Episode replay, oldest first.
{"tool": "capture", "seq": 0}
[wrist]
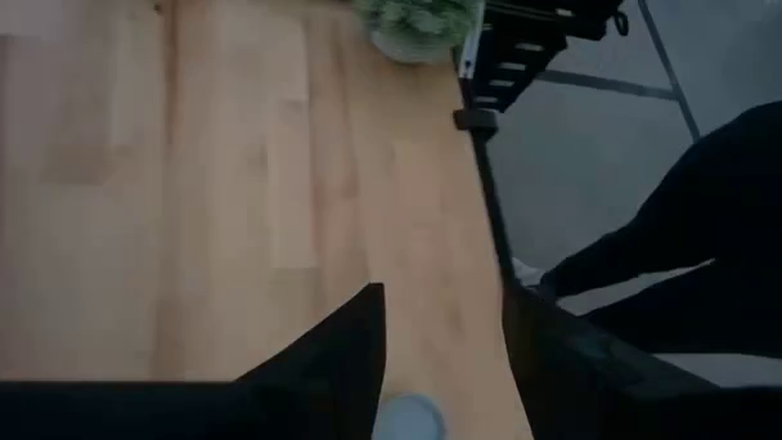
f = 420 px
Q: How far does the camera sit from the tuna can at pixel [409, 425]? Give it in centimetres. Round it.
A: It's about 36cm away.
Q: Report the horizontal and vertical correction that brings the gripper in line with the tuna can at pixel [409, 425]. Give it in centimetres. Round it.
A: Correction is 1cm to the left and 22cm down.
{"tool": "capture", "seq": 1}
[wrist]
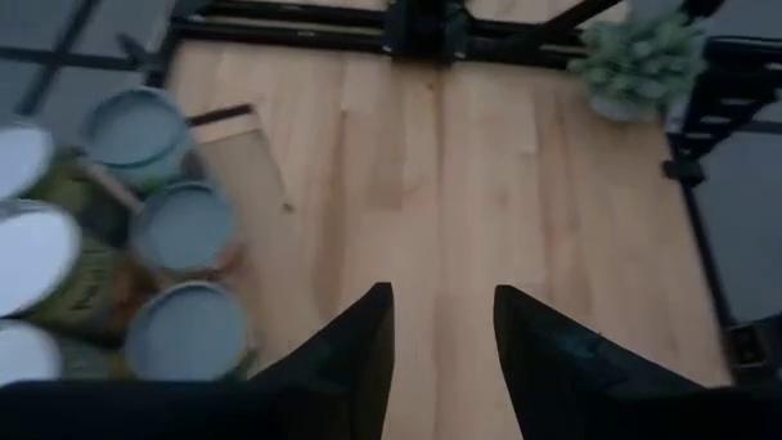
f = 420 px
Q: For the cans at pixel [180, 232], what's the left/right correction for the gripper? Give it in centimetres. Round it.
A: 17cm to the left, approximately.
